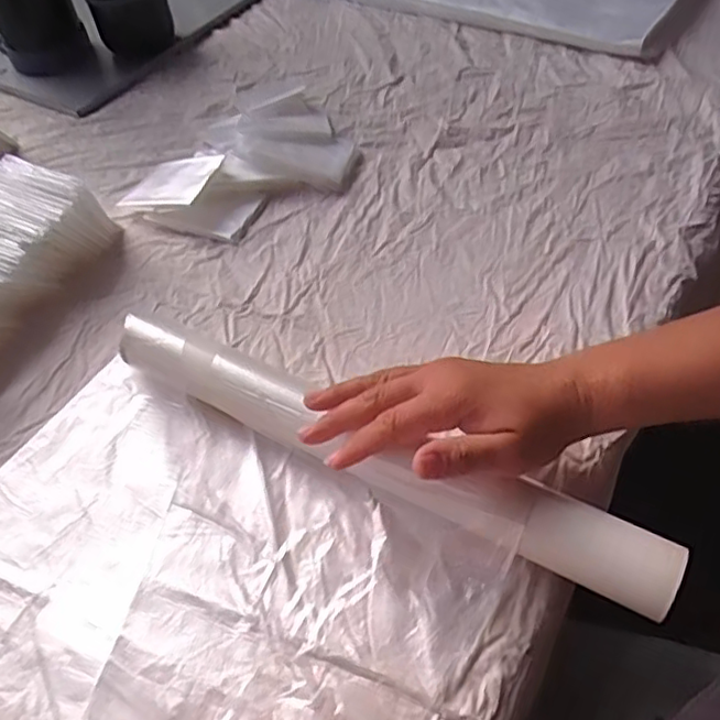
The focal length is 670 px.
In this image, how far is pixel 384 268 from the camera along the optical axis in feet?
1.716

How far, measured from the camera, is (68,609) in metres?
0.368

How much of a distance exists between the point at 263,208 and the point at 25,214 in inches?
7.33

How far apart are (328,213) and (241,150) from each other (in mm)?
100

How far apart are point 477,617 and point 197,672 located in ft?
0.485

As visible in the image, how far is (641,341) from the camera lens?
35.9 centimetres

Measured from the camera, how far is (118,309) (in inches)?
20.11

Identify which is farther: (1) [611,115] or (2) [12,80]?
(2) [12,80]

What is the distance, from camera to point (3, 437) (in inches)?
17.54

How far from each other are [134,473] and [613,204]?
1.394 ft

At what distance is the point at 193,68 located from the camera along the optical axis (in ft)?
2.463

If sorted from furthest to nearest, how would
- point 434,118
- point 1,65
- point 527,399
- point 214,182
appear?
1. point 1,65
2. point 434,118
3. point 214,182
4. point 527,399

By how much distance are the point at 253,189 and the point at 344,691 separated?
41.1 centimetres

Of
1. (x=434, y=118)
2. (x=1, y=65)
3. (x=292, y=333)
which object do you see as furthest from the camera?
(x=1, y=65)

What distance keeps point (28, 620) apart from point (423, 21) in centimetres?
71.4

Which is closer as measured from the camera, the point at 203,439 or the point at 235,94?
the point at 203,439

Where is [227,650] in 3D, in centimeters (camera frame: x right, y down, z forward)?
(-7.0, 15.2, 35.0)

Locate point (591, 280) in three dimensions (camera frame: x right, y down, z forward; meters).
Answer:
(0.173, -0.060, 0.498)

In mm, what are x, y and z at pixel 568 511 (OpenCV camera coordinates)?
(109, 79, 349)

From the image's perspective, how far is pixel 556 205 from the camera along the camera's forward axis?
55.3cm

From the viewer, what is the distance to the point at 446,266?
51.9 cm

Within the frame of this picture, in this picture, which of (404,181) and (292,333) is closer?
(292,333)

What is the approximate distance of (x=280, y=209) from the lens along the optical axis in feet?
1.899
